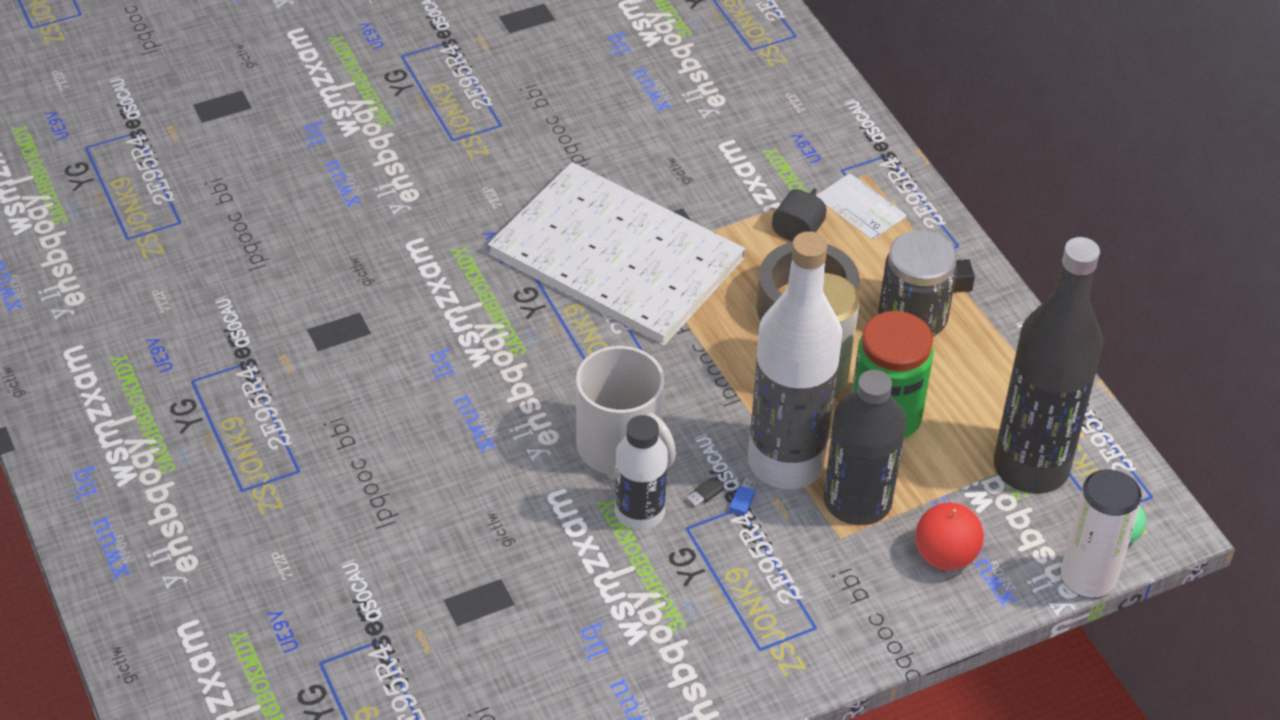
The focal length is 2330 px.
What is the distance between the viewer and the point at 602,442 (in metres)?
2.23

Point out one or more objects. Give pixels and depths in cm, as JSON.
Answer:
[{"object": "bottle", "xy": [864, 452], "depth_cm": 214.1}, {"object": "jar", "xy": [899, 359], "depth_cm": 220.4}]

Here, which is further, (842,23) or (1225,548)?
(842,23)

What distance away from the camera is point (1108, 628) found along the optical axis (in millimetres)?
3228

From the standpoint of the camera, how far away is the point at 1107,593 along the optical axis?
85.50 inches

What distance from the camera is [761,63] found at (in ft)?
8.72

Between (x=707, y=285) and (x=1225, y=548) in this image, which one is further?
(x=707, y=285)

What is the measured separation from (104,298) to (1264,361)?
1.29 metres

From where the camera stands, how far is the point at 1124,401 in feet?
9.79

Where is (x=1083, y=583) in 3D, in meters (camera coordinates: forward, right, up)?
(2.157, 0.411, -0.207)

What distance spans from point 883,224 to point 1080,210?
1.748 ft

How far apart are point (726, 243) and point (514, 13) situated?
0.45 m

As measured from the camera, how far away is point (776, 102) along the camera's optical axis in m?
2.62

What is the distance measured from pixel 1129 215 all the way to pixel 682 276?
69.2cm

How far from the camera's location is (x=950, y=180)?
127.61 inches

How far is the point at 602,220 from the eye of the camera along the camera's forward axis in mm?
2466

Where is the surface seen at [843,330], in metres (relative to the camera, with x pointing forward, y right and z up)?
(2.251, 0.197, 0.029)
